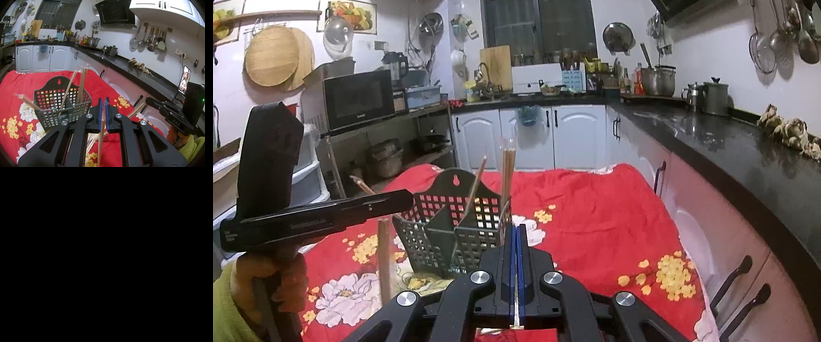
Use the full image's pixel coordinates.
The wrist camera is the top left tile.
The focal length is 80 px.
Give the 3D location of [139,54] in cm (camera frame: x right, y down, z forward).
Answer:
(51.0, -38.5, 97.2)

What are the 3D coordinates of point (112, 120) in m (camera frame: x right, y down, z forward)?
(0.010, 0.040, 0.073)

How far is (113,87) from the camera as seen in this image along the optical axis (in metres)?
0.613

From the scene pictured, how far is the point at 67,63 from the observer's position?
1607 mm

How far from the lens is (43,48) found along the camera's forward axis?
1073 millimetres

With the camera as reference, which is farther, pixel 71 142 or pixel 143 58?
pixel 143 58

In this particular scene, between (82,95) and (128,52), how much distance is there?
107.1 cm

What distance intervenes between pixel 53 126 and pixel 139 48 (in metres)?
1.189

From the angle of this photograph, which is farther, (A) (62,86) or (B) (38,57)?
(B) (38,57)

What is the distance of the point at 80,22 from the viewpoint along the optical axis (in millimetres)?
1635

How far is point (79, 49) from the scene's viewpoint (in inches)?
43.43

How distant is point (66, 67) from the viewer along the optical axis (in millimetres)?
1639

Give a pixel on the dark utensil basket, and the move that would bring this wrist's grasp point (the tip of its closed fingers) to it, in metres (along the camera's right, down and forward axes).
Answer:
(61, 110), offset (-0.111, 0.044, 0.055)

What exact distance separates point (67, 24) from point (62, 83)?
7.228 feet

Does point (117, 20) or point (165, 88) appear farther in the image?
point (117, 20)

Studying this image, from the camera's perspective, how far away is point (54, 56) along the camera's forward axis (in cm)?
134.2

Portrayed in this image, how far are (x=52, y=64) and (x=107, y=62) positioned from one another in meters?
1.374

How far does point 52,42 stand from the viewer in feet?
3.981

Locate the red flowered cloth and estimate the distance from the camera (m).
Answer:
[99, 87], 0.520 m

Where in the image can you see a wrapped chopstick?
(101, 134)
